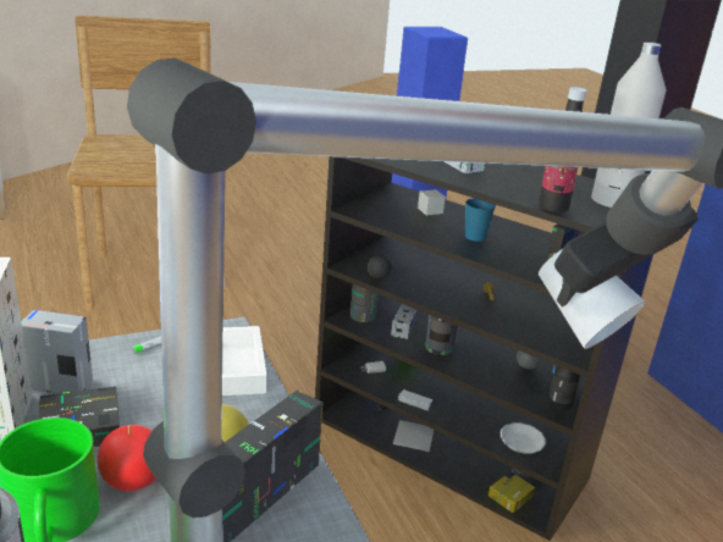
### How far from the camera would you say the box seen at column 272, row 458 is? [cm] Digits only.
76.5

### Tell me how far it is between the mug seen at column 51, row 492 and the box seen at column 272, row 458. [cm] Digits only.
20.7

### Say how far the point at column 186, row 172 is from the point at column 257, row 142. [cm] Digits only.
4.5

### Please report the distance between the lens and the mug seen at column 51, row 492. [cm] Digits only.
70.2

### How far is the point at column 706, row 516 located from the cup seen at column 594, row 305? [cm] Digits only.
132.6

